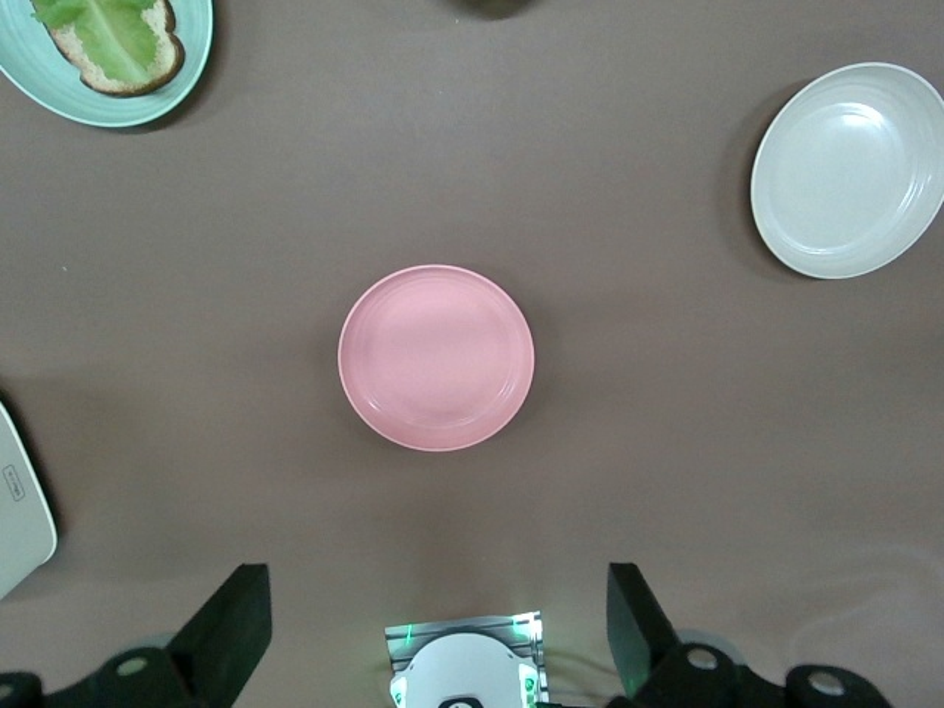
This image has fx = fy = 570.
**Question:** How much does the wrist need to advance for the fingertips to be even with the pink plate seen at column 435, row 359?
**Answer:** 44.1cm

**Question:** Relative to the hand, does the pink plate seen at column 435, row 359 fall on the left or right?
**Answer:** Left

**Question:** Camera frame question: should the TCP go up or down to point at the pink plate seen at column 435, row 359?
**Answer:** Up

